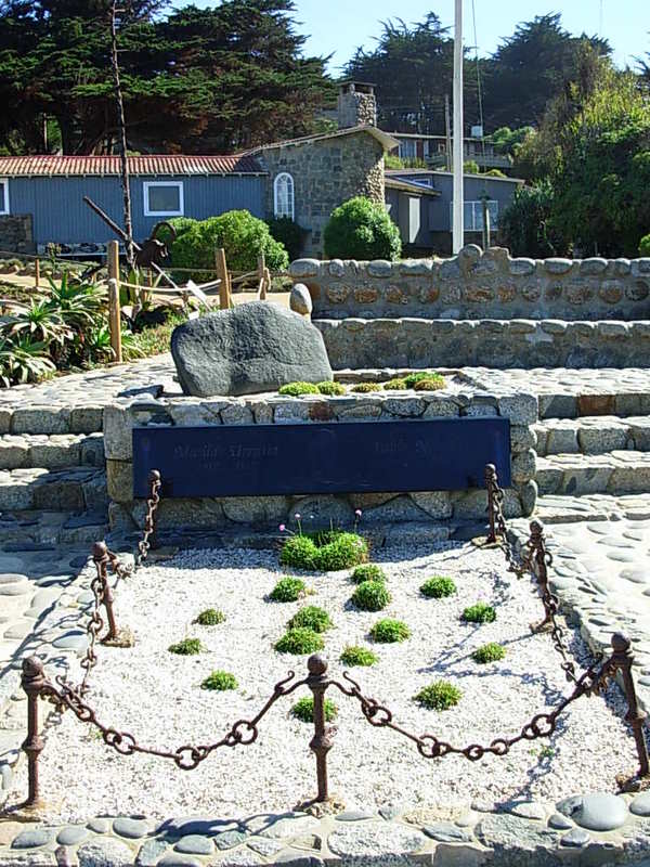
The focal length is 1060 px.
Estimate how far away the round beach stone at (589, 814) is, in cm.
371.3
